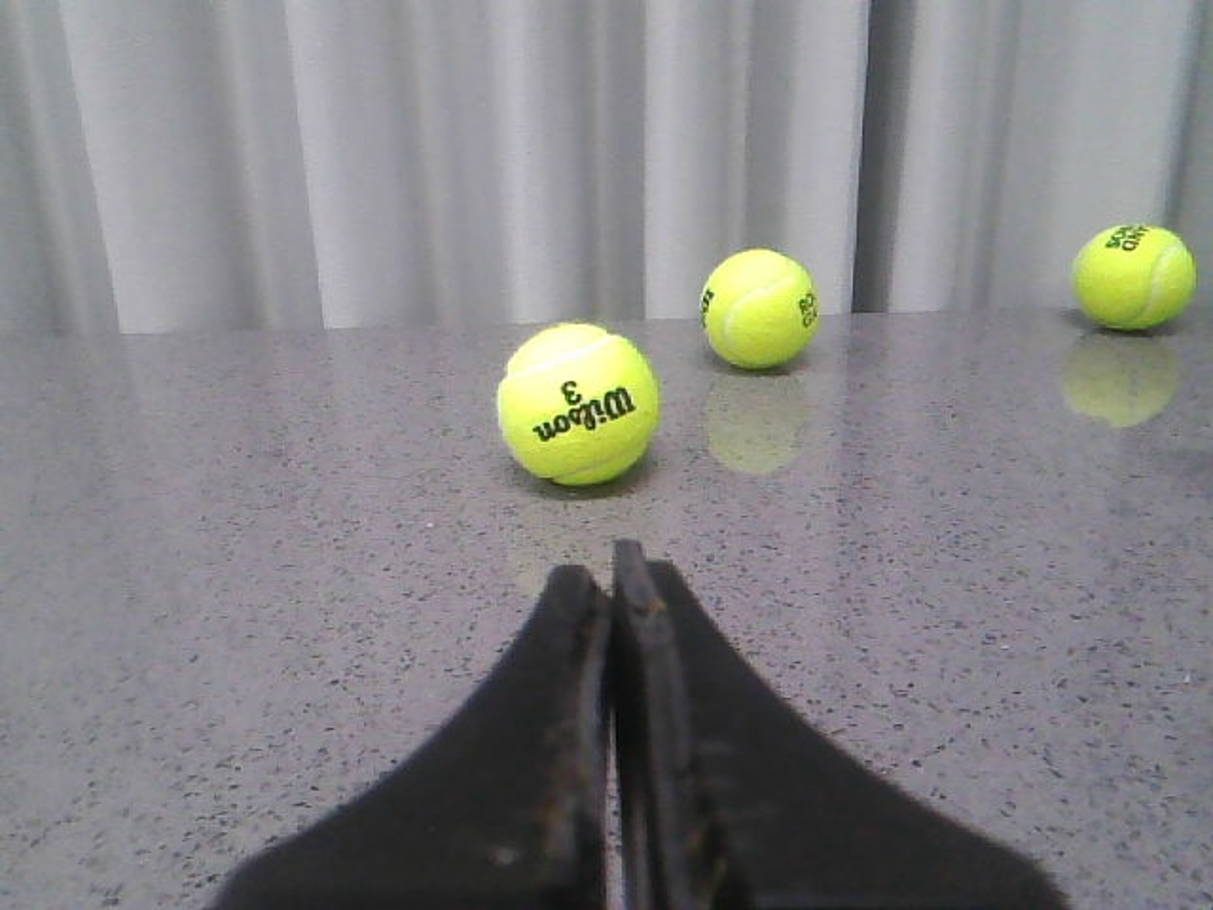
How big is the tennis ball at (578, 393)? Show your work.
Physical size ≈ 6.7 cm
Edge pixels: (578, 323), (578, 484)
Size in pixels = 484 − 323 = 161 px
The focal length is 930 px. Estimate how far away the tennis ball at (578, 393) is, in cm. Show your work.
Distance = focal length × physical size / size in pixels = 930 × 6.7 / 161 = 38.7 cm
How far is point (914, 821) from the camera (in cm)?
6.5
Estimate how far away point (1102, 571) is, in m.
0.32
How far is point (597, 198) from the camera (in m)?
0.66
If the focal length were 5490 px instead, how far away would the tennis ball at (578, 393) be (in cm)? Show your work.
Distance = focal length × physical size / size in pixels = 5490 × 6.7 / 161 = 228.5 cm
